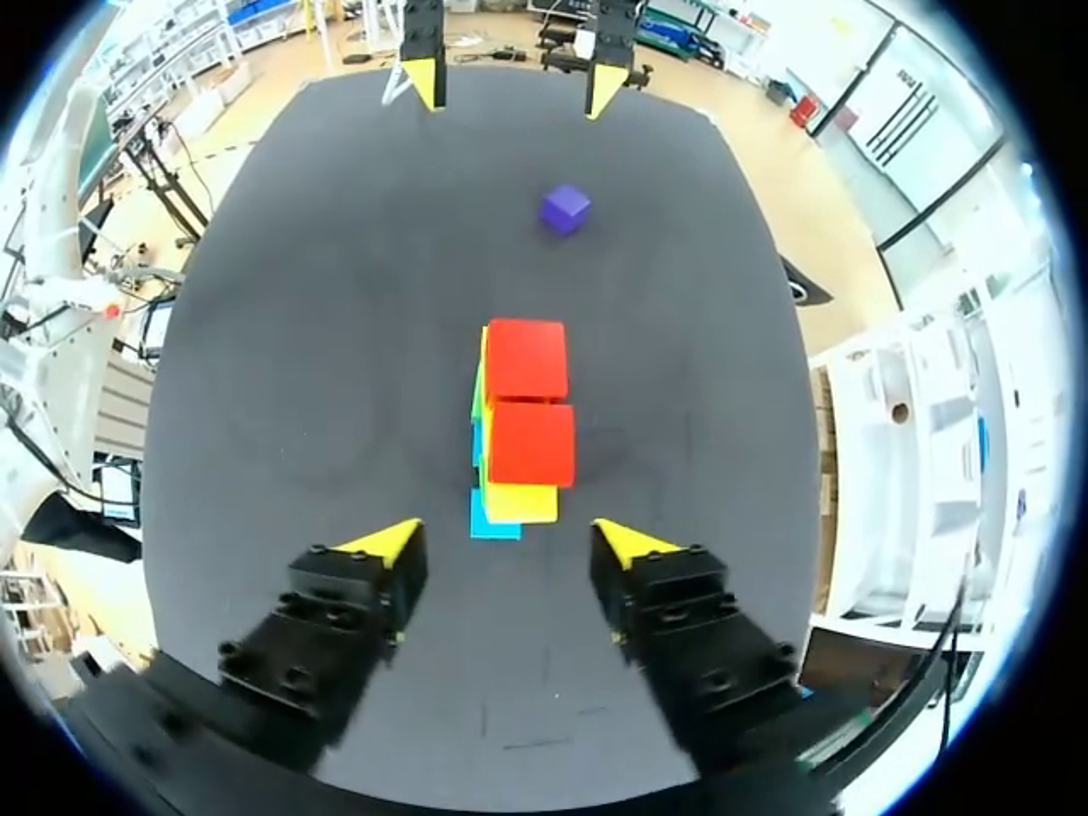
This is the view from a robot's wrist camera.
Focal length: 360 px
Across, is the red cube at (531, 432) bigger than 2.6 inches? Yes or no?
no
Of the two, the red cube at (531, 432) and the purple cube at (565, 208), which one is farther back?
purple cube
